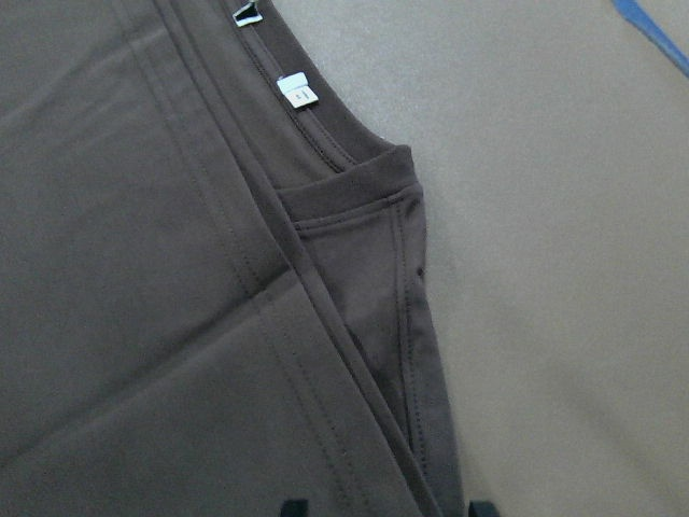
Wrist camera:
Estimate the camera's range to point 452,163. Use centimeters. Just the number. 21.3
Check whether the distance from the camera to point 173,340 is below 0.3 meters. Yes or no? Yes
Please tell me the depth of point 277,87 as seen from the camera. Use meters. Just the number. 0.233
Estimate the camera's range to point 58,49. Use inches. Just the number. 10.1
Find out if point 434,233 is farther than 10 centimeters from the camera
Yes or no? Yes
